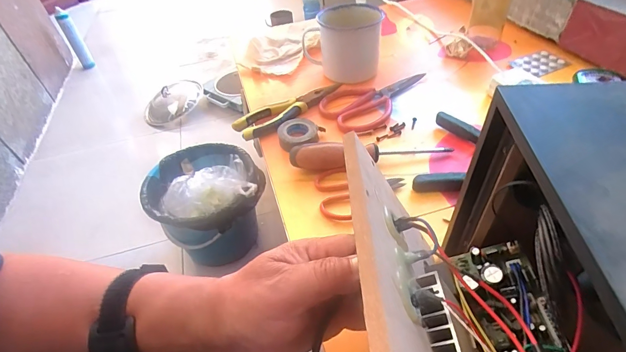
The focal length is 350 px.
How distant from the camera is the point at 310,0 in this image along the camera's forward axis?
1.043 metres

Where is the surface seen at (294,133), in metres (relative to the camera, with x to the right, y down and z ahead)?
(-0.025, -0.059, 0.489)

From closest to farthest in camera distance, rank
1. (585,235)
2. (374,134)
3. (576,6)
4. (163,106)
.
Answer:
(585,235), (374,134), (576,6), (163,106)

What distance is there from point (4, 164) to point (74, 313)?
1.365 metres

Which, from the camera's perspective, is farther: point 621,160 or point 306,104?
point 306,104

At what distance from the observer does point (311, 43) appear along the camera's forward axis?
2.241ft

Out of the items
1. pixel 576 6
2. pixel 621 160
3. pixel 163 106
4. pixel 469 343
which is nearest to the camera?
pixel 621 160

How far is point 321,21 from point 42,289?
19.52 inches

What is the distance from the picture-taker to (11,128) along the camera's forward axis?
134.2cm

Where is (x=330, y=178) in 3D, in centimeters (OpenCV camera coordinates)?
(2.1, 0.3, 43.4)

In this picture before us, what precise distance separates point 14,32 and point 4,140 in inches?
22.20

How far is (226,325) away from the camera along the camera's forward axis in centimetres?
22.3

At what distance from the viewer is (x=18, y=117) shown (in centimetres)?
138.4

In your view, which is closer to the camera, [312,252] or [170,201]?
[312,252]

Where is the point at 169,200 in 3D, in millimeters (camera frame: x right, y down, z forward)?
(-365, 62, 888)

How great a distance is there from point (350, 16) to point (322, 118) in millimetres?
178

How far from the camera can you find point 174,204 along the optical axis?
2.818 feet

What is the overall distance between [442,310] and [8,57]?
6.312 feet

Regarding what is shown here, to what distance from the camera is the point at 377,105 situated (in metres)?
0.527

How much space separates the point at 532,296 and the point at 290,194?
0.268 metres

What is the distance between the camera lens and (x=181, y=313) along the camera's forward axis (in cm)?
24.5

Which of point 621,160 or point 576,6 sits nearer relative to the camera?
point 621,160

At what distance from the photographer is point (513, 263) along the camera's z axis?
26.3 centimetres
